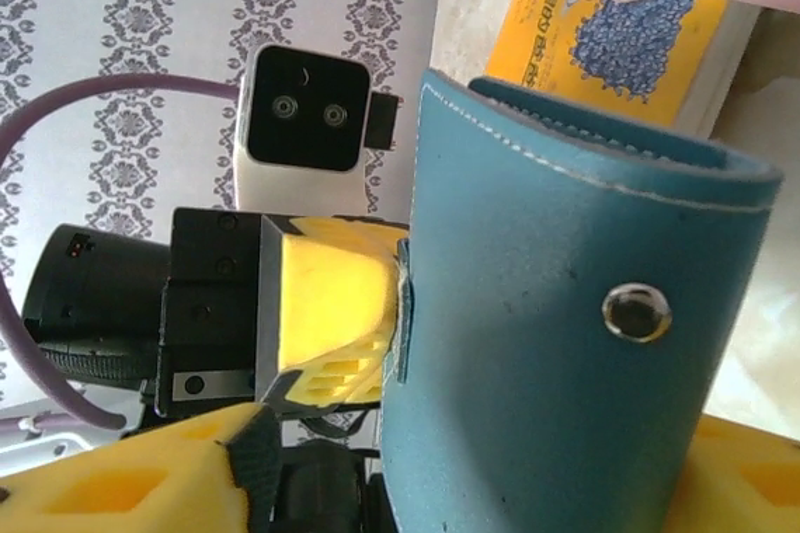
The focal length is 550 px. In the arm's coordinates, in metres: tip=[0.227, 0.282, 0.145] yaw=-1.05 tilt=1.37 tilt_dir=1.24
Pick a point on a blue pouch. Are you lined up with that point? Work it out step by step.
Blue pouch: pixel (562, 344)
Going straight down, the gripper lands: right of the picture
Offset right in the picture ~ 0.038 m (as if seen from straight overhead; perspective puts the point's pixel left of the landing spot)
Offset up in the picture ~ 0.008 m
Picture right, in the arm's axes = (cos(yaw), sin(yaw)) = (cos(-1.05), sin(-1.05)) = (0.498, -0.867)
Picture up, in the arm's axes = (-sin(yaw), cos(yaw)) = (0.867, 0.498)
Move = offset right * picture right + offset up * picture up = 0.038 * (0.498, -0.867) + 0.008 * (0.867, 0.498) = (0.026, -0.029) m
New position = tip + move = (0.227, 0.282) + (0.026, -0.029) = (0.253, 0.253) m
Length of the move = sqrt(0.026**2 + (-0.029)**2) = 0.039 m
Lined up (within 0.02 m)? 0.039 >= 0.02, so no
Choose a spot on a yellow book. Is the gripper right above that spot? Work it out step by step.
Yellow book: pixel (618, 35)
Going straight down, the gripper lands: right of the picture
Offset right in the picture ~ -0.080 m
Offset up in the picture ~ 0.172 m
Picture right, in the arm's axes = (cos(yaw), sin(yaw)) = (cos(-1.05), sin(-1.05)) = (0.498, -0.867)
Picture up, in the arm's axes = (-sin(yaw), cos(yaw)) = (0.867, 0.498)
Move = offset right * picture right + offset up * picture up = -0.080 * (0.498, -0.867) + 0.172 * (0.867, 0.498) = (0.109, 0.155) m
New position = tip + move = (0.227, 0.282) + (0.109, 0.155) = (0.336, 0.437) m
Length of the move = sqrt(0.109**2 + 0.155**2) = 0.189 m
Lined up (within 0.02 m)? 0.189 >= 0.02, so no
